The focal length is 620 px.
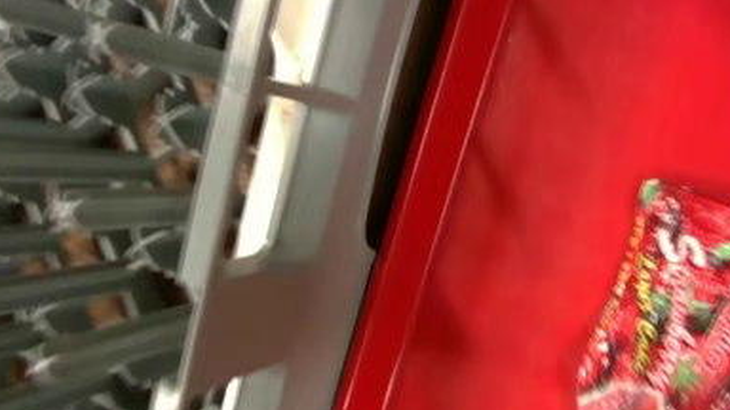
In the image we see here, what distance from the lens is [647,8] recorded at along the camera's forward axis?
0.638 feet

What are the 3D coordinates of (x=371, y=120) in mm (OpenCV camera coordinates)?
(3, -27, 197)

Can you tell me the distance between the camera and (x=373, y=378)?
0.779ft

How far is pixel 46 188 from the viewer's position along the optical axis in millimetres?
319

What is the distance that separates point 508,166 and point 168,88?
156mm

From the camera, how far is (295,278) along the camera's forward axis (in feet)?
0.625

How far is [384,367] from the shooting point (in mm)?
238

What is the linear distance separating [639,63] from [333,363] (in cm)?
14.8

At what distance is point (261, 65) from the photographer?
5.80 inches

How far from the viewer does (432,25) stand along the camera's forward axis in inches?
8.19

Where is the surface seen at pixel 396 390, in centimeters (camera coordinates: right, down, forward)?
(1.3, 7.3, 24.0)

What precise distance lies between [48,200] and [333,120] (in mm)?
205

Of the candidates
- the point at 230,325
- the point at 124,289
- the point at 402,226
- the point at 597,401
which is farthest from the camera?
the point at 124,289

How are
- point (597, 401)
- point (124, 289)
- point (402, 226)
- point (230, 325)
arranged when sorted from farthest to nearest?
point (124, 289) → point (402, 226) → point (597, 401) → point (230, 325)

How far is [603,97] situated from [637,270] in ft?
0.190

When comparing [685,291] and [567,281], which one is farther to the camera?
[567,281]

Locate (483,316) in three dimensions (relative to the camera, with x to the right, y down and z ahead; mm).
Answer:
(44, 41, 222)

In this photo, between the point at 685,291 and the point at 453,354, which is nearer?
the point at 685,291

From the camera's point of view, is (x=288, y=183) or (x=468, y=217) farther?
(x=468, y=217)

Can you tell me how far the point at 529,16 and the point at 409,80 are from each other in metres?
0.048

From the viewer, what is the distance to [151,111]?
28.6 cm

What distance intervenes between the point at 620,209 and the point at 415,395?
0.104 metres

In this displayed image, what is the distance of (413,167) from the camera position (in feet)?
0.714
